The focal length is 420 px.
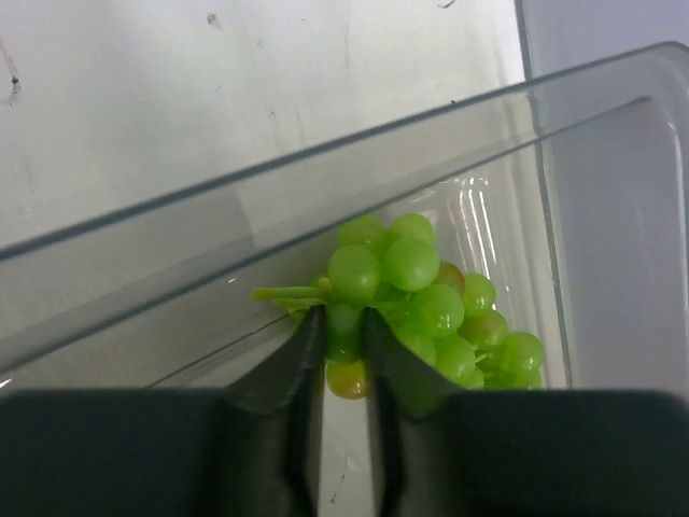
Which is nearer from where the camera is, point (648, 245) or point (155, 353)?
point (155, 353)

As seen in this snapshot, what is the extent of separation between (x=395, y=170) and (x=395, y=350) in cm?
10.3

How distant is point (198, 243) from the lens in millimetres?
143

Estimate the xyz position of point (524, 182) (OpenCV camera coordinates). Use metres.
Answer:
(0.098, -0.045, 0.234)

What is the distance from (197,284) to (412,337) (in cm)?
7.5

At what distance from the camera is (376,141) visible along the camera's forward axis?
6.95 inches

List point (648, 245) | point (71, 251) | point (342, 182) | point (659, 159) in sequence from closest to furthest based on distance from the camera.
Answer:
point (71, 251) < point (342, 182) < point (659, 159) < point (648, 245)

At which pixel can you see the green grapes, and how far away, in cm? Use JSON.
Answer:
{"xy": [431, 307], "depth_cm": 14.4}

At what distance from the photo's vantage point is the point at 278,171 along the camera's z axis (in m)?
0.15

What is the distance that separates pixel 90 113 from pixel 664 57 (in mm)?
281

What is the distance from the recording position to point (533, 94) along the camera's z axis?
0.747 ft

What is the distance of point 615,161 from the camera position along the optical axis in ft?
0.88

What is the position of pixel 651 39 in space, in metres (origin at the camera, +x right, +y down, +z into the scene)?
(0.168, -0.124, 0.231)

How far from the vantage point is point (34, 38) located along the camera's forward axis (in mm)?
113

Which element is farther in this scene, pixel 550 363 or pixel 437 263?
pixel 550 363

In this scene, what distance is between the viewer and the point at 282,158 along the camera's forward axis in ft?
0.51

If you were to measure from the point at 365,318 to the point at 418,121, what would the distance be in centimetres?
10.1

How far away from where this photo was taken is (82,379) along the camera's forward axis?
12.9 cm
